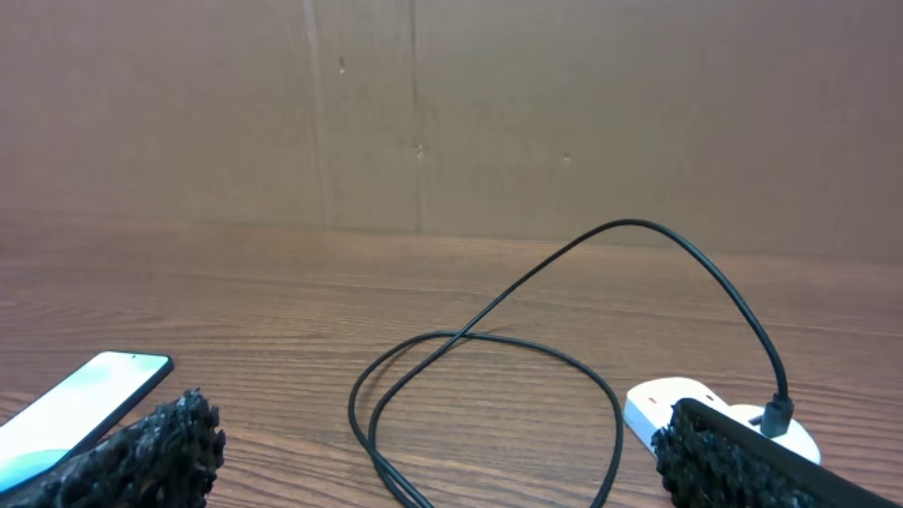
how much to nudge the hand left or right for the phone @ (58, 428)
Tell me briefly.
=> Maybe 0.288 m left.
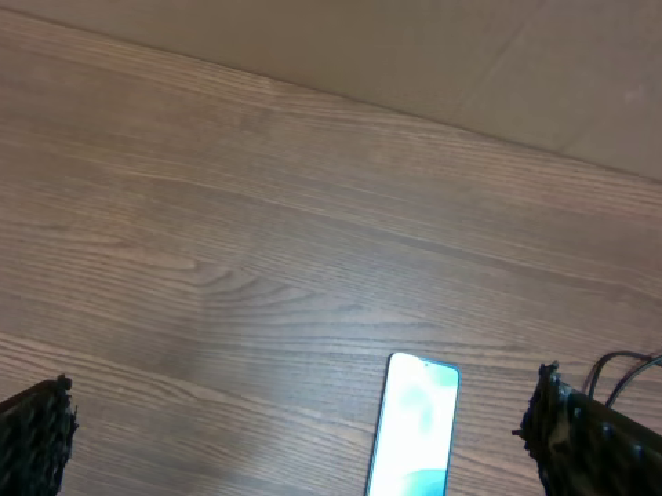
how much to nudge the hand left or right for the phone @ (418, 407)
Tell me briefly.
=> Maybe 0.135 m right.
